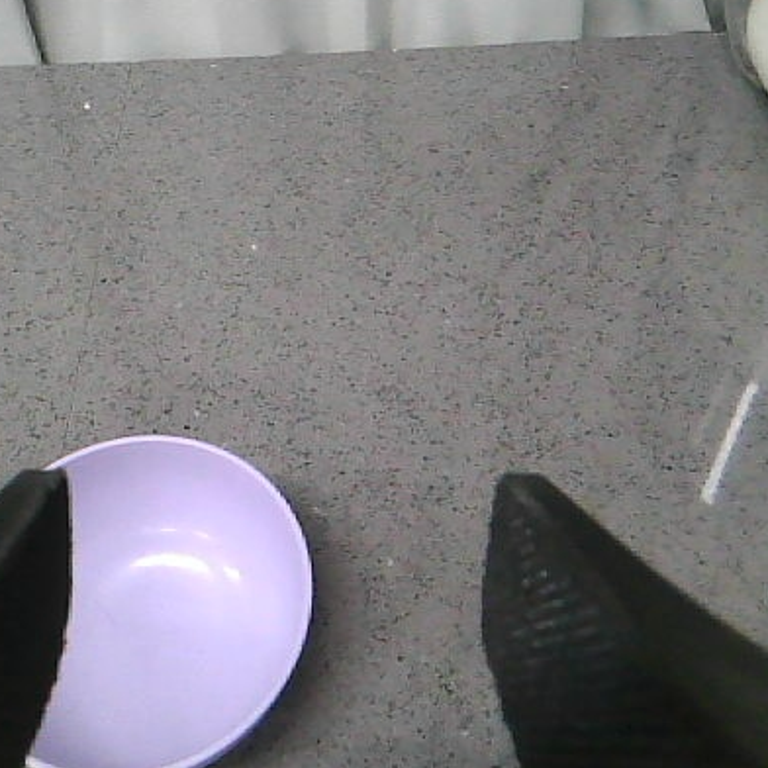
**Question:** Is the lavender bowl @ <192, 567> inside 24 inches of the manipulator's finger tips? Answer yes or no.
**Answer:** Yes.

